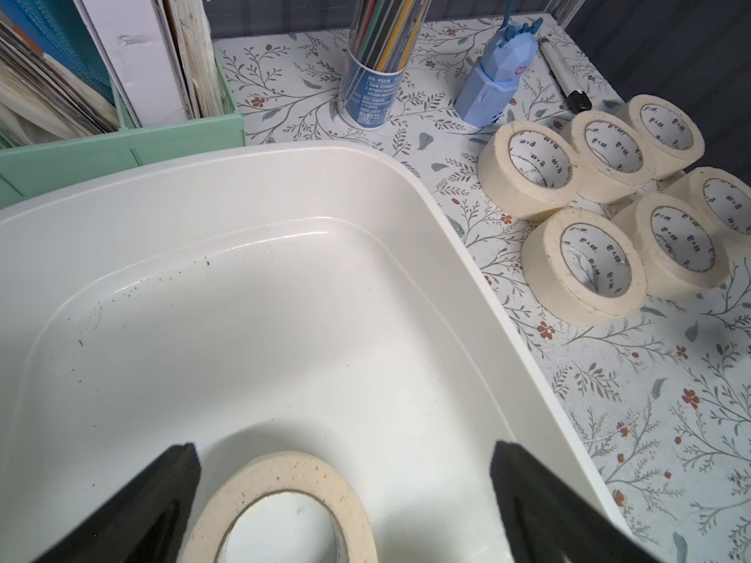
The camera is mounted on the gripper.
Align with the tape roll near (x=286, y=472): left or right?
left
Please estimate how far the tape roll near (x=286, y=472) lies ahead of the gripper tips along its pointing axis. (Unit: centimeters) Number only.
6.9
